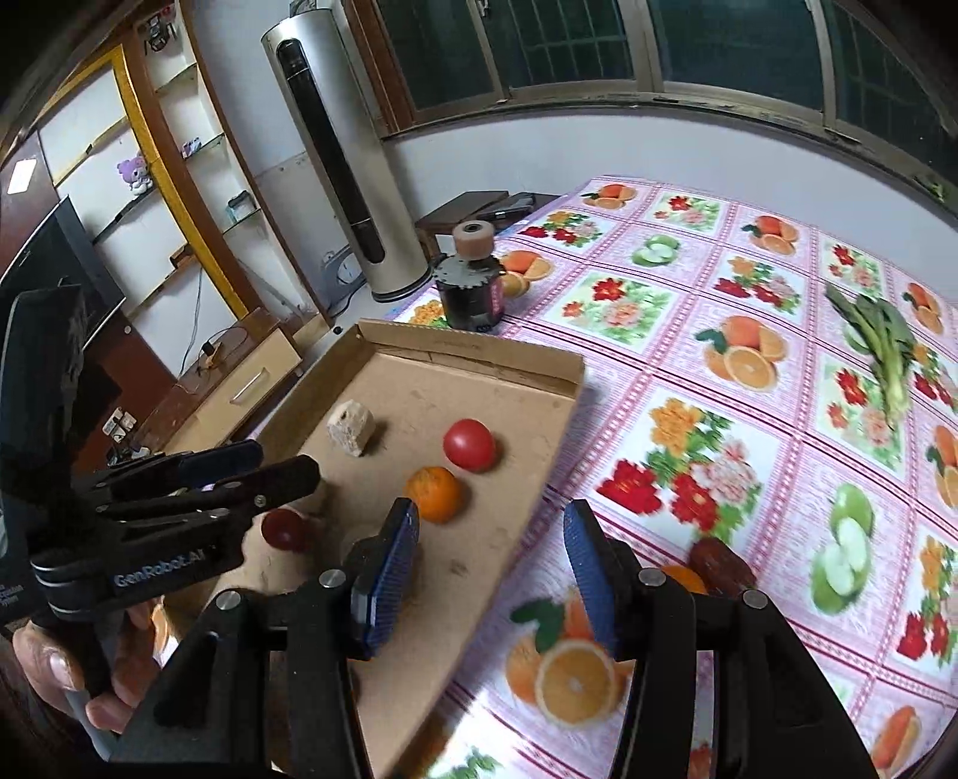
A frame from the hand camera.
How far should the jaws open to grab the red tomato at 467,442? 34mm
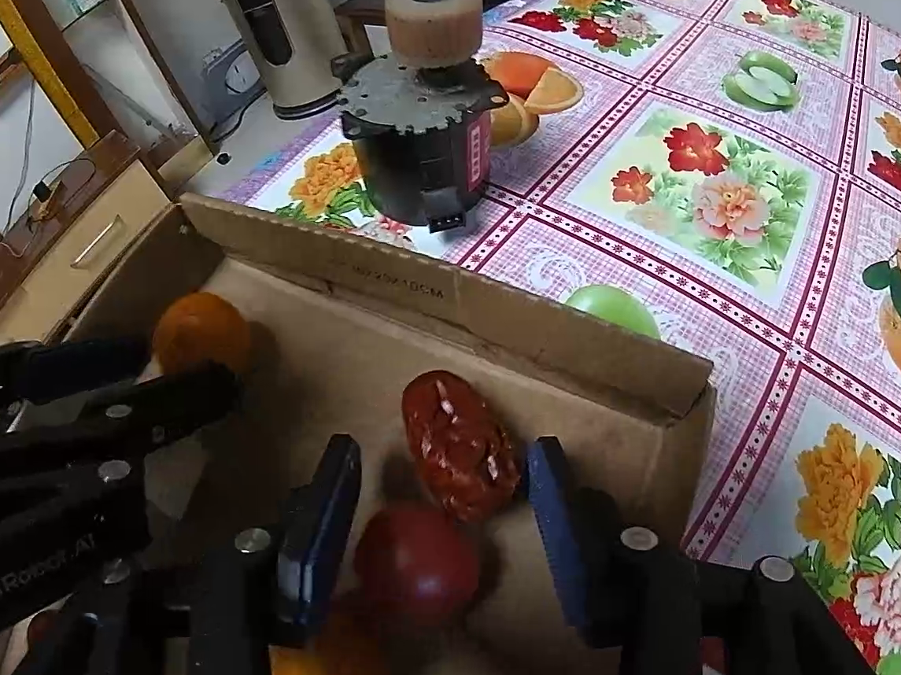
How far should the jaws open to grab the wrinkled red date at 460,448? 24mm
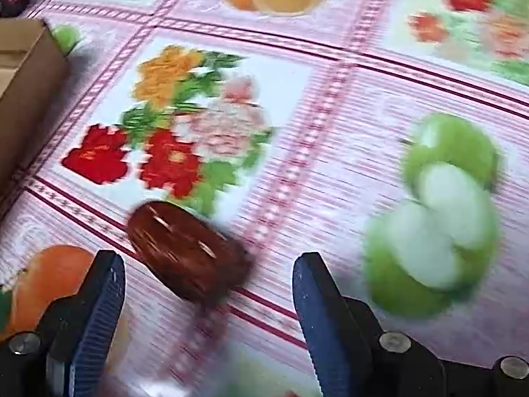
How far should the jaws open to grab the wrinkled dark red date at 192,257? 26mm
